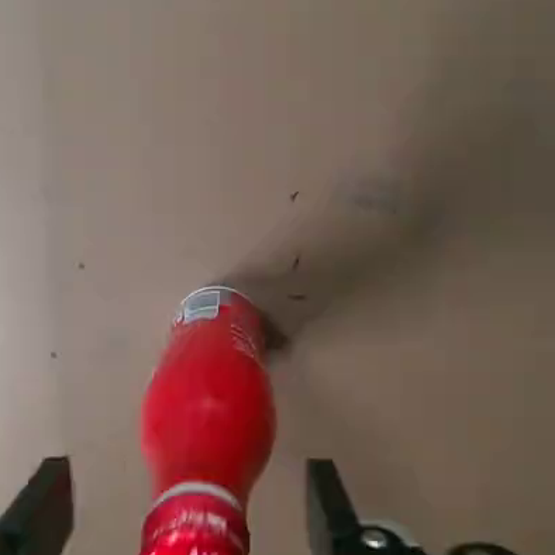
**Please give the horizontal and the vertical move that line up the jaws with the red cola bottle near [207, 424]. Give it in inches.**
right: 0.2 inches and up: 0.3 inches

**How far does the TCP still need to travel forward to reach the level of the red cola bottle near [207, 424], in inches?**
approximately 0.7 inches

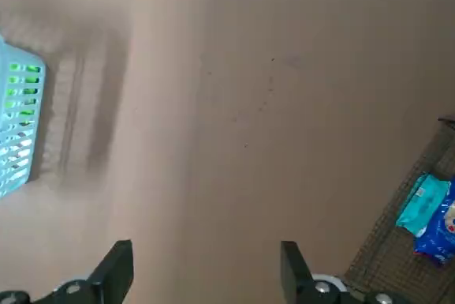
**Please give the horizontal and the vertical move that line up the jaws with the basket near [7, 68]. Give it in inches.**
left: 11.1 inches and up: 4.8 inches

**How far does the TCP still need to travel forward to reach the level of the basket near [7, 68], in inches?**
approximately 10.4 inches

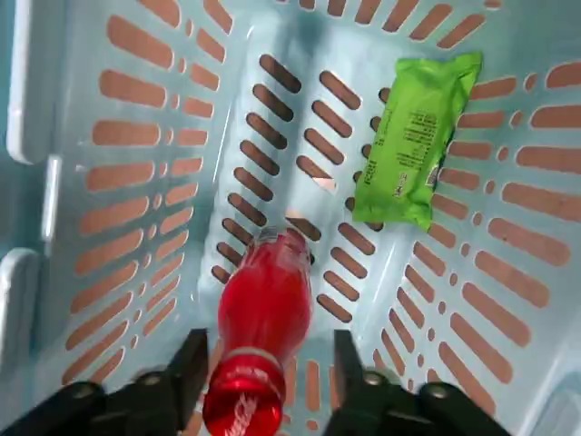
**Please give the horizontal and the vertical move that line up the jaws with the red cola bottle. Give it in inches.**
left: 0.1 inches and up: 0.4 inches

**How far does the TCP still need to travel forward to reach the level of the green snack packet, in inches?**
approximately 3.4 inches

